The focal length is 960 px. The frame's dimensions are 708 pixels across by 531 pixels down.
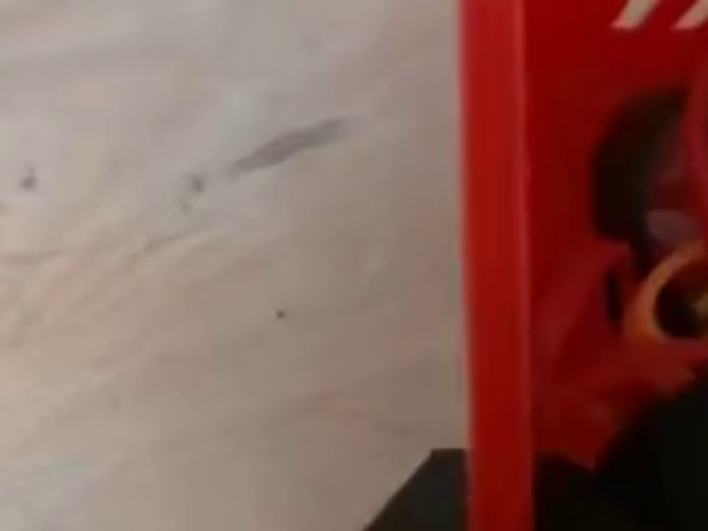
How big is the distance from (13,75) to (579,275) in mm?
80

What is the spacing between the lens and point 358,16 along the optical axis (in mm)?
127

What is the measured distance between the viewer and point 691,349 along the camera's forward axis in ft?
0.388

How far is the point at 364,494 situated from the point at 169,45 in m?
0.069

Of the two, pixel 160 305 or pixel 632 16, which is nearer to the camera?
pixel 632 16

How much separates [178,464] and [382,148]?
0.180ft

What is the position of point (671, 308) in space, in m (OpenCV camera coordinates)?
(0.042, 0.006, 0.123)

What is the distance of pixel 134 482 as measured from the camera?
14.1 cm

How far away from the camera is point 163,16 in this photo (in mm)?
129

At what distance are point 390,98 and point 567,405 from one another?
4.7 cm

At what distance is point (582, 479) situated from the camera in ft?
0.308

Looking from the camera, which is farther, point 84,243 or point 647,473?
point 84,243

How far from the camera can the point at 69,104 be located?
0.432 ft

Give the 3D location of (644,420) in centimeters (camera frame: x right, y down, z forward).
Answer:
(3.6, 1.9, 11.5)

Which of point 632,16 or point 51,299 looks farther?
point 51,299

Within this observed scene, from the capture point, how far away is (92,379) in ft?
0.455

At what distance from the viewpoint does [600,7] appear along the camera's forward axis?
112 millimetres

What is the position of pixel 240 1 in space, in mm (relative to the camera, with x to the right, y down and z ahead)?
(-15, -34, 128)

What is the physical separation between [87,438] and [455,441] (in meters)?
0.054

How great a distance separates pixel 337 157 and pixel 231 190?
15mm

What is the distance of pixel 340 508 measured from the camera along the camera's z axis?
5.49 inches
